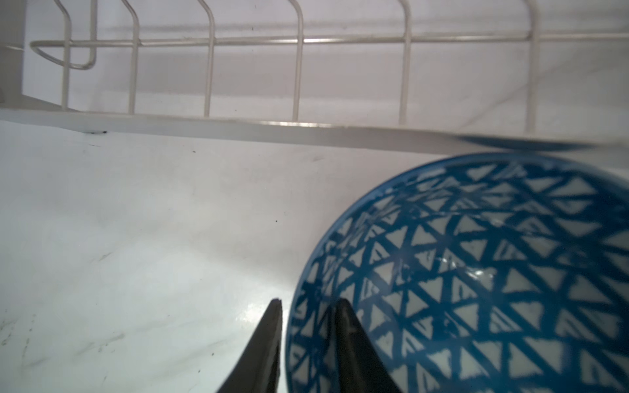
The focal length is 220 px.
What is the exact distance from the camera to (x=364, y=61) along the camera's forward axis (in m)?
0.114

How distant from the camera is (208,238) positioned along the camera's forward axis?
5.43 inches

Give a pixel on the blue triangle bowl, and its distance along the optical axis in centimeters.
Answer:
(476, 272), 10.5 centimeters

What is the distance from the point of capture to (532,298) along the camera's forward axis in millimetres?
100

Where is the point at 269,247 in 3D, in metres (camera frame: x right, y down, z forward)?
(-0.022, 0.033, 0.131)

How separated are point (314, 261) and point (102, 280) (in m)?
0.169

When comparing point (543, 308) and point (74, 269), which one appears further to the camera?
point (74, 269)

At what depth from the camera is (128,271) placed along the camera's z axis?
14.9 cm

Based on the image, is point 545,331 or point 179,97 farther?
point 179,97

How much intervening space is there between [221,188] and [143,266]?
2.98 inches

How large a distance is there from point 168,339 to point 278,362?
0.334 feet

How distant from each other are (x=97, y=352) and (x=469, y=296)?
0.785 feet

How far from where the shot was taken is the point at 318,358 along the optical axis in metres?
0.082

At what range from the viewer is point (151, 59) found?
14.0 centimetres

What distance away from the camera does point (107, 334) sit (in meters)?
0.153

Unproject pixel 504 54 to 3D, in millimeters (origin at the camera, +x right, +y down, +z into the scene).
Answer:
(92, -58, 102)

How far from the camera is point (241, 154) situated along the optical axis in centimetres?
13.2

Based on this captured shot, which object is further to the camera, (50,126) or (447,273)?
(50,126)
